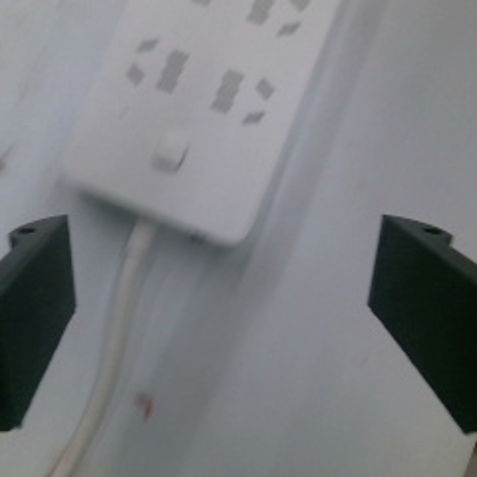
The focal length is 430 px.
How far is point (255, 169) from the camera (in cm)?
17.9
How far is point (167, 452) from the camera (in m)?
0.200
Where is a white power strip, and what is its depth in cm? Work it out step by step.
Location: (195, 98)
Opposite edges: (108, 56), (289, 126)
Size in the image = sqrt((289 - 108)^2 + (126 - 56)^2) = 194 px
Actual size ≈ 8.3 cm
Distance = focal length * actual size / size in the image = 430 * 8.3 / 194 = 18.4 cm
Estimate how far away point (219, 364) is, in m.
0.202
